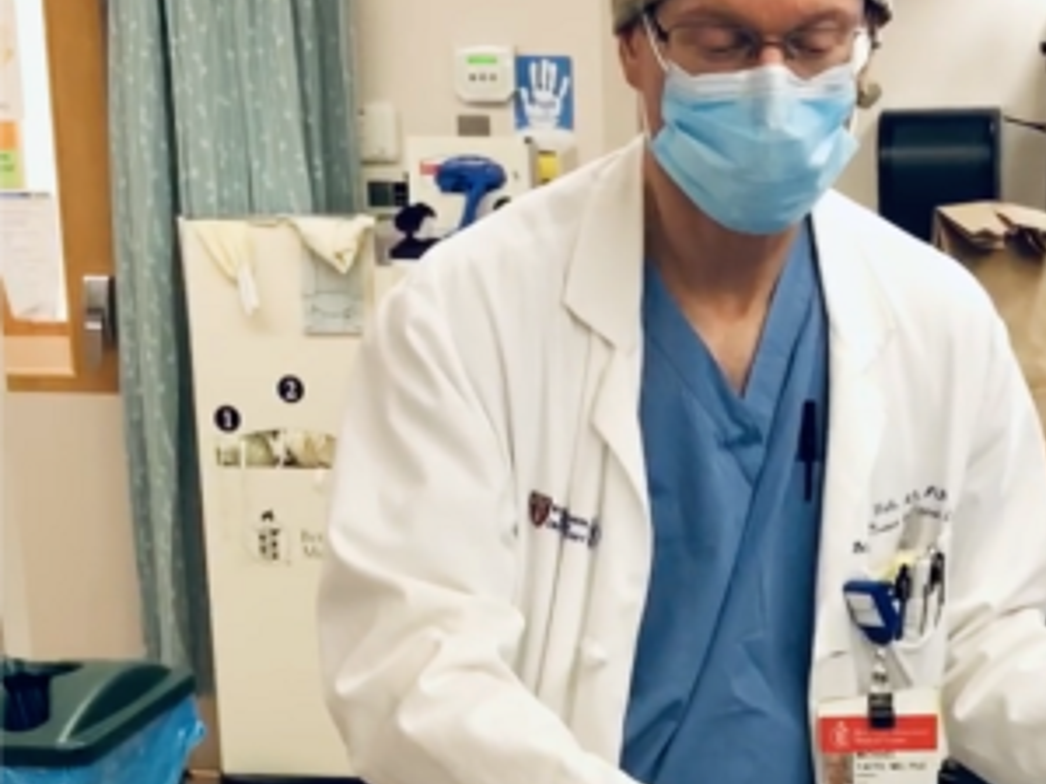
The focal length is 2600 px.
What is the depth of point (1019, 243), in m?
2.467
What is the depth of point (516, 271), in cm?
172.6
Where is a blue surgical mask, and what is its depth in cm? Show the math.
Location: (757, 141)
Edge pixels: (652, 152), (851, 134)
Size in the image = √((851 - 652)² + (152 - 134)²) = 200 px
Physical size ≈ 13.3 cm
Distance from the camera = focal length × physical size / size in the image = 2600 × 13.3 / 200 = 172.9 cm
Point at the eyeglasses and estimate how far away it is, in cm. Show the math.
Location: (750, 47)
Edge pixels: (659, 40), (865, 40)
Size in the image = 865 - 659 = 206 px
Physical size ≈ 13.7 cm
Distance from the camera = focal length × physical size / size in the image = 2600 × 13.7 / 206 = 172.9 cm
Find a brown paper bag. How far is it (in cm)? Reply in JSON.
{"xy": [1037, 327], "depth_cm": 248.3}
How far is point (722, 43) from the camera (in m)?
1.721
